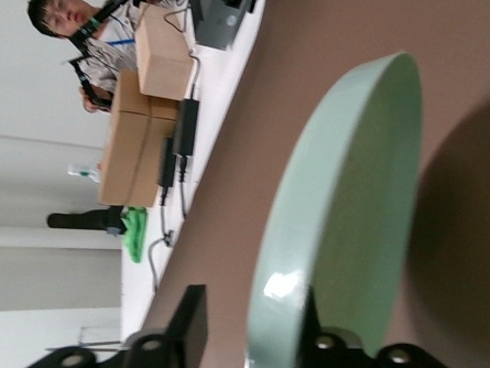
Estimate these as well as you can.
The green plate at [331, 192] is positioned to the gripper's right.
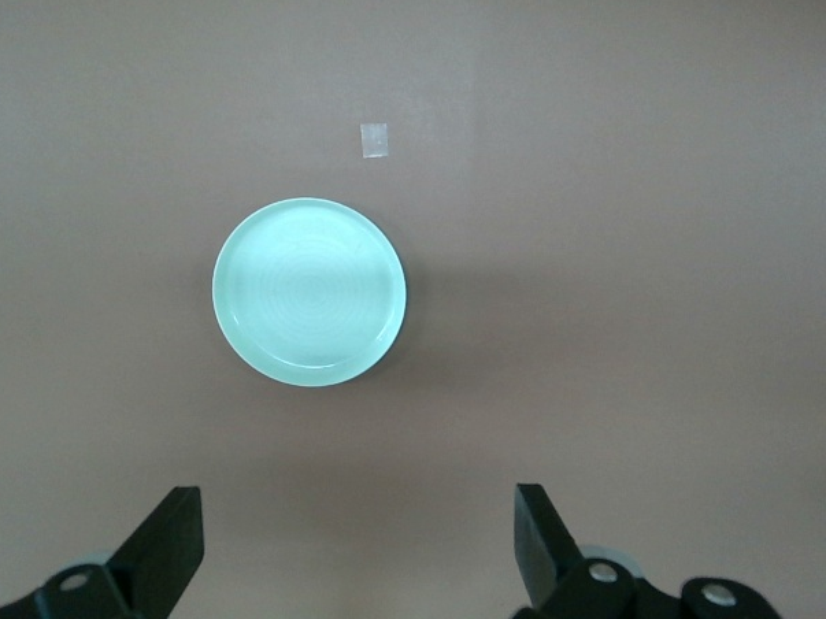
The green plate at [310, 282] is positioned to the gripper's left.
